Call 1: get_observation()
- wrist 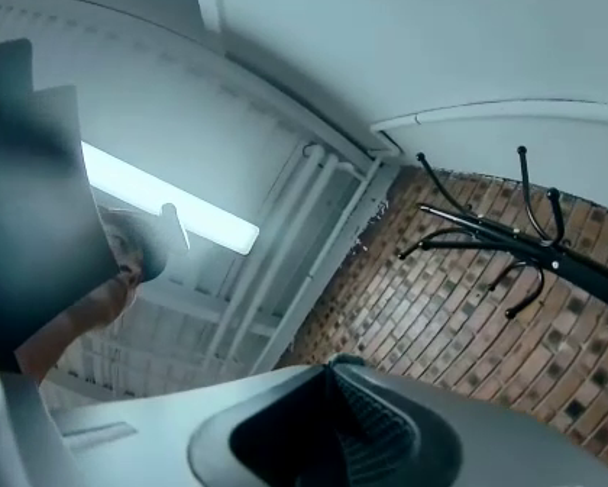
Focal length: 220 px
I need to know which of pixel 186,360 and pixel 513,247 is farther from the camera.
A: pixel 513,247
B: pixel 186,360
B: pixel 186,360
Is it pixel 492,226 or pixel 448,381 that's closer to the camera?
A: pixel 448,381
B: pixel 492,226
B: pixel 492,226
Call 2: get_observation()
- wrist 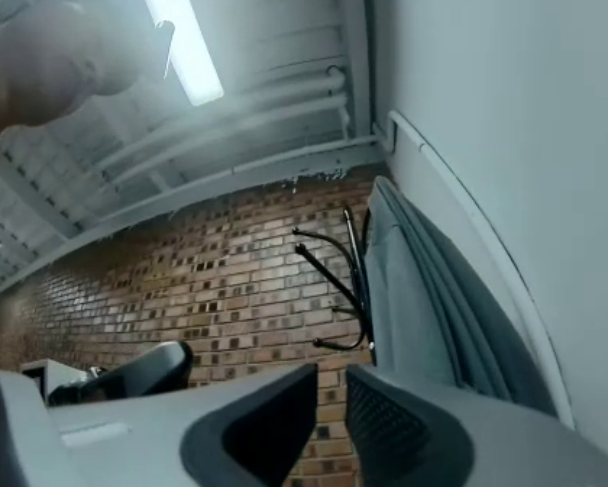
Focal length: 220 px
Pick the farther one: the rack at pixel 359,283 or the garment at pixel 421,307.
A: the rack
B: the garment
A: the rack
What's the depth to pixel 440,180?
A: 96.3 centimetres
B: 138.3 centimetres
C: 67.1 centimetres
C: 67.1 centimetres
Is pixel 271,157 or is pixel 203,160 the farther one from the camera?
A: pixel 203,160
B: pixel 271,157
A: pixel 203,160
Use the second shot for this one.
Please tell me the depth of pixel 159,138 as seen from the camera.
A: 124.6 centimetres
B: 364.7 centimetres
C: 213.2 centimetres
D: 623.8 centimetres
A: 124.6 centimetres
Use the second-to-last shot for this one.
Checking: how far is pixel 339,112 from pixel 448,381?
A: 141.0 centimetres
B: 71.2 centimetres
A: 141.0 centimetres
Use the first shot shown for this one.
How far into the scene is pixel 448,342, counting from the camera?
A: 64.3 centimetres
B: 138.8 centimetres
A: 64.3 centimetres
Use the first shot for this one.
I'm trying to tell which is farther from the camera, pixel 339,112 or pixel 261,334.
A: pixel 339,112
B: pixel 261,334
B: pixel 261,334
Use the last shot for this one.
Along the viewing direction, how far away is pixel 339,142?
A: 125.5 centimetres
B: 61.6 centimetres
A: 125.5 centimetres
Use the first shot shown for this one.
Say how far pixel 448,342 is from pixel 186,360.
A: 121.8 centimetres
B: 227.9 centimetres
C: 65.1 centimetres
B: 227.9 centimetres
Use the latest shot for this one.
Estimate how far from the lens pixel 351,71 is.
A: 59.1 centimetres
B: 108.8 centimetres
B: 108.8 centimetres
